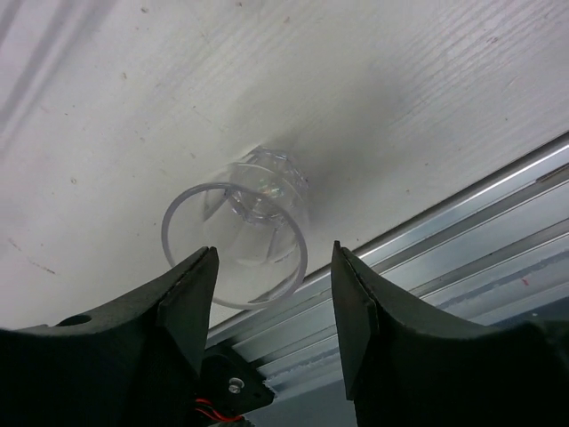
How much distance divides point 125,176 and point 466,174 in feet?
0.649

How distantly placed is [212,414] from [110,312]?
26.8cm

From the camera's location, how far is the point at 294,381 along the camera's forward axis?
273mm

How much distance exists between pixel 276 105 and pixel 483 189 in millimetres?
116

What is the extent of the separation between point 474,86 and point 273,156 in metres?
0.103

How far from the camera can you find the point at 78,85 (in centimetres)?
19.3

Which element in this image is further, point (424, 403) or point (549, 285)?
point (549, 285)

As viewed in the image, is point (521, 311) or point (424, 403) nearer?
point (424, 403)

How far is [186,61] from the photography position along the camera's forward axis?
0.579 ft

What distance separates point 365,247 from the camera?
0.690 feet

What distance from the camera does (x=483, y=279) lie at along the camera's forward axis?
0.202m

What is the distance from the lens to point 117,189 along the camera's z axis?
222 mm

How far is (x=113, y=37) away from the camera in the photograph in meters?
0.177

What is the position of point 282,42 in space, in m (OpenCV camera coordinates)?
(-0.004, -0.083, 0.164)

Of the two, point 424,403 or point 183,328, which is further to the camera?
point 183,328

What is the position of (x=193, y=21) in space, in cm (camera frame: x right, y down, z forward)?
(-4.7, -9.4, 16.7)

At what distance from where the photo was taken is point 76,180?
0.737 ft

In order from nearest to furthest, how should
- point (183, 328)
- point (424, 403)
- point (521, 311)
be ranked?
point (424, 403) < point (183, 328) < point (521, 311)

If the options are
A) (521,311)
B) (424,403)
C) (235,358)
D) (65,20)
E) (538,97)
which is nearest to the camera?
(424,403)

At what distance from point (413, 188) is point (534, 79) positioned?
7.1 centimetres

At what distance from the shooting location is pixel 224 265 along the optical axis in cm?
23.0

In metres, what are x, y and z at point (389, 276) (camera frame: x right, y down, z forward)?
(0.061, 0.037, 0.212)

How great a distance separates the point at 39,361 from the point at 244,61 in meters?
0.158
